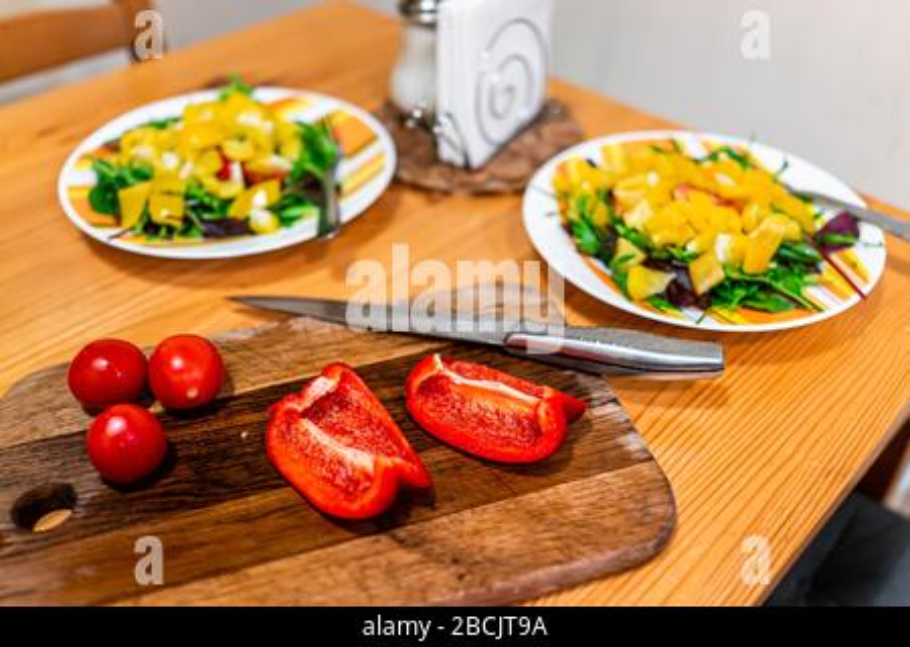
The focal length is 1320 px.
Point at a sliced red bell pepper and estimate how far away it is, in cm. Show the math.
Position in the image: (490, 411)
Edges: (407, 389), (565, 431)
Span in the image = sqrt((565 - 407)**2 + (431 - 389)**2) = 163 px
Actual span ~ 7.6 cm
Depth = focal length * actual span / span in the image = 1320 * 7.6 / 163 = 61.5 cm
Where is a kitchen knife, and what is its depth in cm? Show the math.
Position in the image: (524, 338)
Edges: (229, 298), (722, 366)
Span in the image = sqrt((722 - 229)**2 + (366 - 298)**2) = 498 px
Actual span ~ 24.0 cm
Depth = focal length * actual span / span in the image = 1320 * 24.0 / 498 = 63.6 cm
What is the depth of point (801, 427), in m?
0.628
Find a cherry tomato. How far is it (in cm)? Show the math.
Position in the image: (126, 443)
Edges: (89, 455), (162, 431)
Span in the image = sqrt((162 - 89)**2 + (455 - 431)**2) = 77 px
Actual span ~ 3.3 cm
Depth = focal length * actual span / span in the image = 1320 * 3.3 / 77 = 56.6 cm
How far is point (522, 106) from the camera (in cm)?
84.0
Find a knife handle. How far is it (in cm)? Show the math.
Position in the image: (621, 352)
Edges: (506, 342), (722, 362)
Span in the image = sqrt((722 - 506)**2 + (362 - 342)**2) = 217 px
Actual span ~ 10.4 cm
Depth = focal length * actual span / span in the image = 1320 * 10.4 / 217 = 63.3 cm
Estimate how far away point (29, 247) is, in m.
0.737
